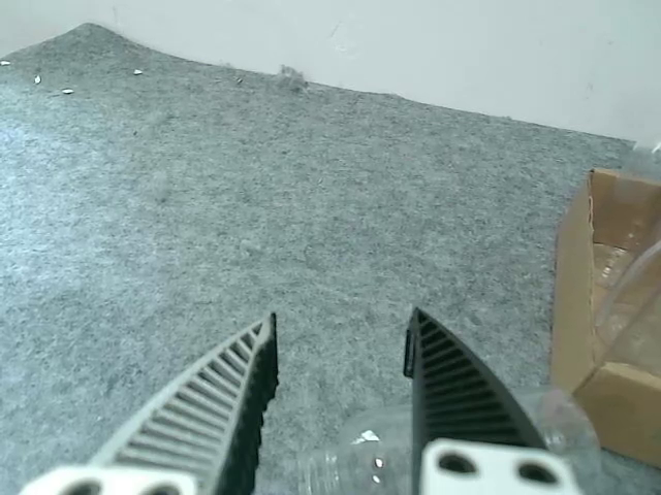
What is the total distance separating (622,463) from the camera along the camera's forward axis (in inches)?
8.25

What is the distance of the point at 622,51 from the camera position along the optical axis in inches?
14.94

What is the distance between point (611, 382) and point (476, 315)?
0.288 ft

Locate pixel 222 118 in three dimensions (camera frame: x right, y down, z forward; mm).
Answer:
(-96, -117, 416)

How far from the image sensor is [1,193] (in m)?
0.330

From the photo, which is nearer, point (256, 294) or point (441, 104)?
point (256, 294)

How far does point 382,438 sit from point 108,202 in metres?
0.242

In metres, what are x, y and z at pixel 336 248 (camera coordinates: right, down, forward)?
(0.004, -0.001, 0.302)

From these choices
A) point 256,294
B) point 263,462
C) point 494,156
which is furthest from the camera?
point 494,156

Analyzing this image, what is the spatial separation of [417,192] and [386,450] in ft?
0.649

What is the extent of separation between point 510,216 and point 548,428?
0.559 ft

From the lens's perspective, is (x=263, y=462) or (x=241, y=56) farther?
(x=241, y=56)

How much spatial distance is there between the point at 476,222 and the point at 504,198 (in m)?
0.041

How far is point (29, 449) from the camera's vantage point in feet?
0.675

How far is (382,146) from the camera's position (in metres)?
0.393

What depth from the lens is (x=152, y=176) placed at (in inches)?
13.75

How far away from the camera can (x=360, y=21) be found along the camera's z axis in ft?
1.396

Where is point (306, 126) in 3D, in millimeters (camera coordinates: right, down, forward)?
(-22, -109, 411)

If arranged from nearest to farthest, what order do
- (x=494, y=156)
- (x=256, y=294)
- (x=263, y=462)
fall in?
1. (x=263, y=462)
2. (x=256, y=294)
3. (x=494, y=156)

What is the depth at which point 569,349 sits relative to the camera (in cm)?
22.1

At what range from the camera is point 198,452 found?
0.079 m

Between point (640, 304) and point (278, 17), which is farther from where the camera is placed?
point (278, 17)
